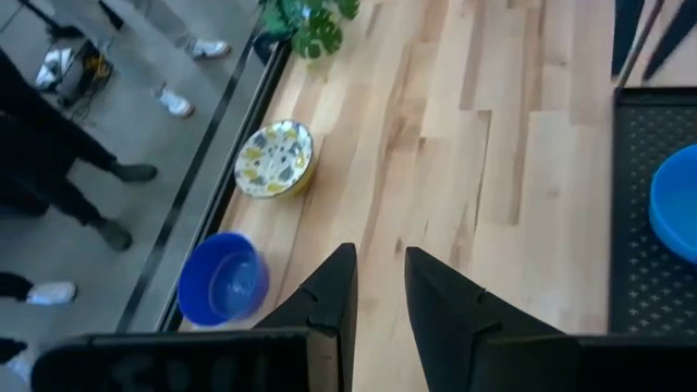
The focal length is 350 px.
What is the fingertip distance to the cream pear-print bowl at column 274, row 164? In mm, please. A rough figure will do. Answer: About 442mm
What is the fingertip distance to the bright blue mini bowl at column 673, row 184? In mm, please. A rough figure will do. Answer: About 380mm
